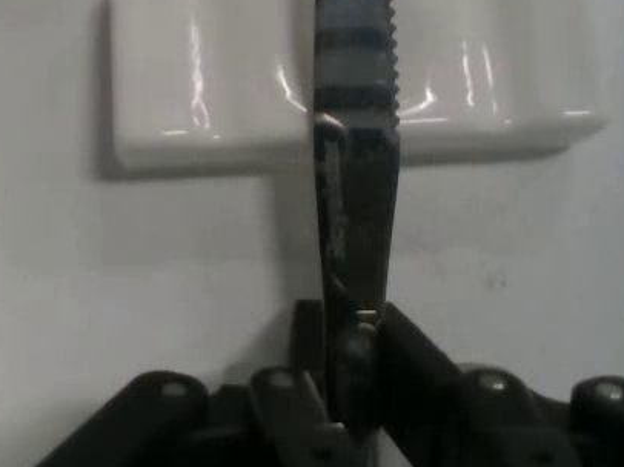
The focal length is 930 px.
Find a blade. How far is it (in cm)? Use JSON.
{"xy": [355, 139], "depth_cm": 17.8}
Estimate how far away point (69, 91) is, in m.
0.211
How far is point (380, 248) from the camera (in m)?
0.175
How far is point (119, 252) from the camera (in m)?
0.208
